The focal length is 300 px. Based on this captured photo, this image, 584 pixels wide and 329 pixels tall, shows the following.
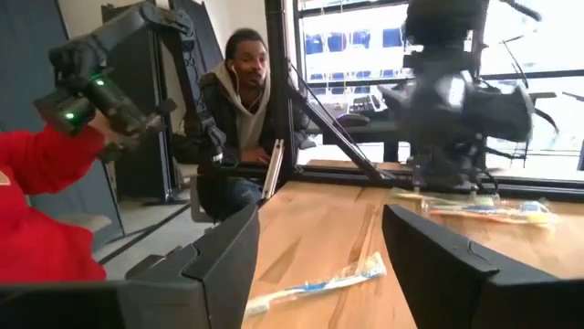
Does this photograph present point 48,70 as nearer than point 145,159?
Yes

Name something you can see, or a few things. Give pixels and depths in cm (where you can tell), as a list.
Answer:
- wrapped toothbrush (315,286): 38.0 cm
- person (243,100): 130.0 cm
- red sleeve (57,161)

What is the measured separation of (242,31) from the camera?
1218mm

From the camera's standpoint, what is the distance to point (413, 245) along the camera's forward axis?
0.08 metres

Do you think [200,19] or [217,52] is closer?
[200,19]

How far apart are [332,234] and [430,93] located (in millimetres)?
290

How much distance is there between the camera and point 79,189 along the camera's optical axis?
1832 millimetres

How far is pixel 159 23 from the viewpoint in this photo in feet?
1.89

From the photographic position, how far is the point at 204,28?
2.73 meters

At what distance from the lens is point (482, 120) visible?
1.194 feet

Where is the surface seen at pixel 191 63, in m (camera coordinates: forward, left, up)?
(0.680, 0.247, 0.232)

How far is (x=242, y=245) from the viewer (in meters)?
0.08

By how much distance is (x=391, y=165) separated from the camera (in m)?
0.76

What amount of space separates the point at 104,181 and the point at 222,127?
1.25 meters

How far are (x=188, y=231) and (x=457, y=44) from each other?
2.16 metres

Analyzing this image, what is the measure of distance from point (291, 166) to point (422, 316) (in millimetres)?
654

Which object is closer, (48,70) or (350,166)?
(350,166)

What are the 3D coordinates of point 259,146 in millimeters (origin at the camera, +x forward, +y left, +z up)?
(1424, 184, 83)
